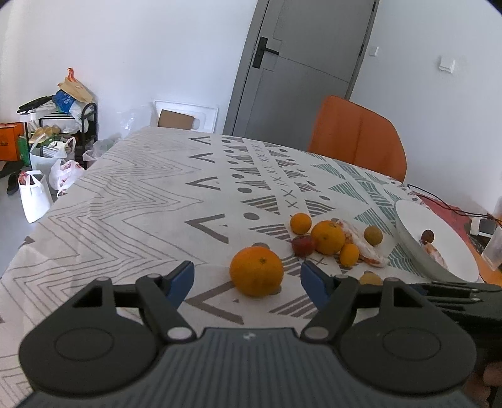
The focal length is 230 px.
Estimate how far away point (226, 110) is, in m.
1.576
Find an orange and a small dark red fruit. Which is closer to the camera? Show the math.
Orange: at (257, 272), depth ≈ 17.2 cm
Small dark red fruit: at (304, 245), depth ≈ 23.2 cm
Compare the depths: 17.2 < 23.2
Answer: orange
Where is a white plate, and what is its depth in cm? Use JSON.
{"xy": [413, 218], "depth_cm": 35.8}
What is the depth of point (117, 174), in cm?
27.3
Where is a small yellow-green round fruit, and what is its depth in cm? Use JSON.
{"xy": [373, 235], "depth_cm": 28.2}
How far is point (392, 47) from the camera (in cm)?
107.6
